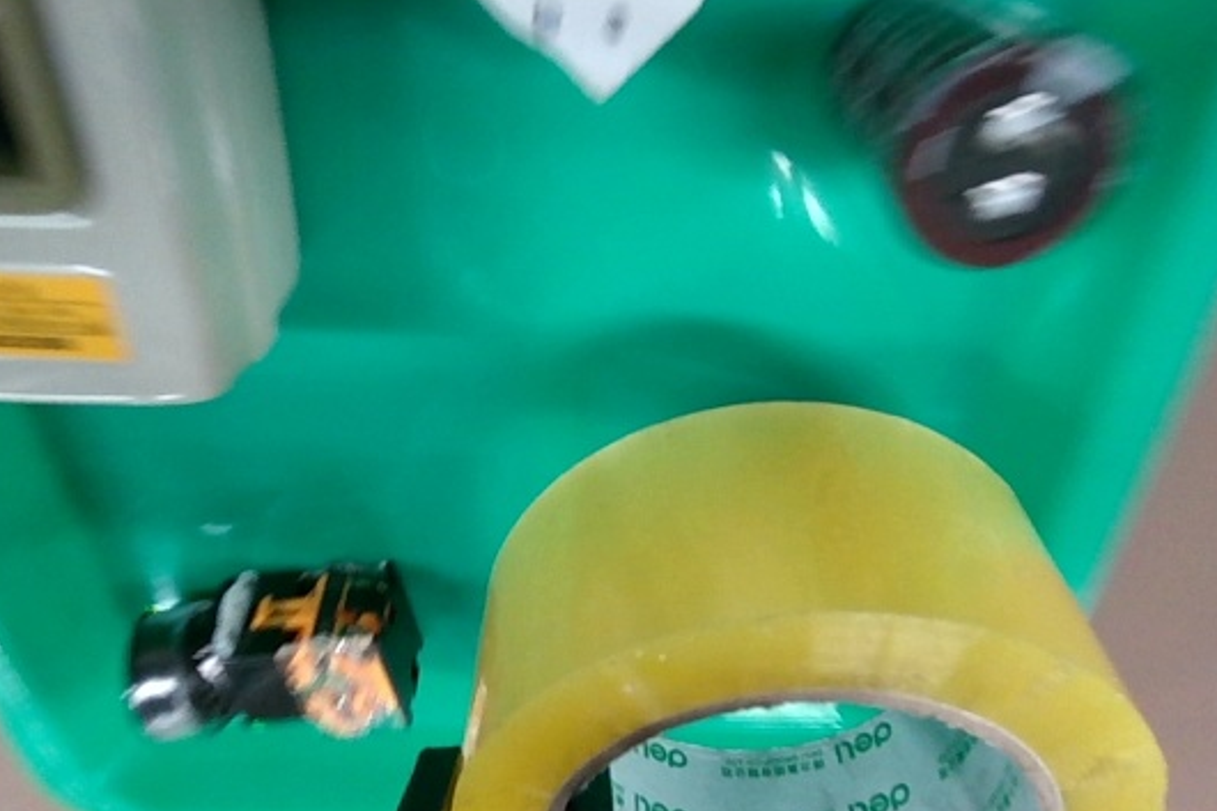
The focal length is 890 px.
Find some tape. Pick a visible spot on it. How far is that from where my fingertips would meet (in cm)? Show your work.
Where the fingertips would meet: at (513, 799), depth ≈ 16.4 cm
Tape: at (816, 568), depth ≈ 11.2 cm
Forward = object depth - fingertip depth = 11.2 - 16.4 = -5.2 cm
Right of the fingertips ≈ 4.1 cm
Down from the fingertips ≈ -4.9 cm
Total distance = sqrt(forward^2 + right^2 + down^2) = sqrt((-5.2)^2 + 4.1^2 + (-4.9)^2) = 8.2 cm
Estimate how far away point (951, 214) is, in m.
0.118
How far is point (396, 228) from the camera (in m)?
0.176
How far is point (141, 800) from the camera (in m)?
0.253
